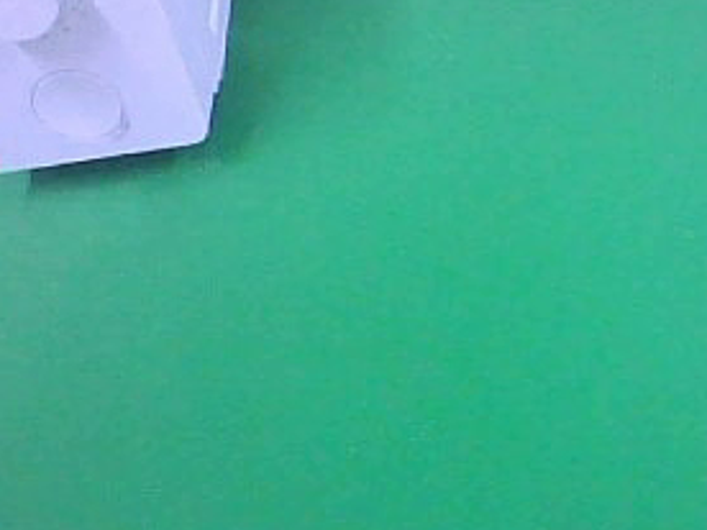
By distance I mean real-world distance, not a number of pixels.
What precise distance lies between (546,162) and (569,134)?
0.018m

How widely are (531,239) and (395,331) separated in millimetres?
64

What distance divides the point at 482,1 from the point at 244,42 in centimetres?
11.0

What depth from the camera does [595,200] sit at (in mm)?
489

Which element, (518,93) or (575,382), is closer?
(575,382)

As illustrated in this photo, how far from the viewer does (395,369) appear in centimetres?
45.2

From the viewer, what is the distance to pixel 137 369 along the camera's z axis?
47.4cm

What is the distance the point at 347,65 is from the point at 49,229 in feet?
0.479

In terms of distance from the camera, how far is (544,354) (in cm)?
44.4

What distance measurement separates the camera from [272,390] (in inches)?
17.95

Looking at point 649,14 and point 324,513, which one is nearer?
point 324,513

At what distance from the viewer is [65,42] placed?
491 mm

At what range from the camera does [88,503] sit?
43.9 centimetres

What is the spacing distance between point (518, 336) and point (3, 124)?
0.734ft

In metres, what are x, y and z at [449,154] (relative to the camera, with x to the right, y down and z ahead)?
(0.039, -0.045, 0.520)

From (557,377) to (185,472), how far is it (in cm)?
13.1

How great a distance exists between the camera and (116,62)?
0.498 metres

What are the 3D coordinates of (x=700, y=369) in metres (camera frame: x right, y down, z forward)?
(0.118, 0.036, 0.428)

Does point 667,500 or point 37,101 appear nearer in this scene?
point 667,500

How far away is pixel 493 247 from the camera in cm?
48.2

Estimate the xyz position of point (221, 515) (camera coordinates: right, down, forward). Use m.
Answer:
(-0.043, 0.083, 0.426)
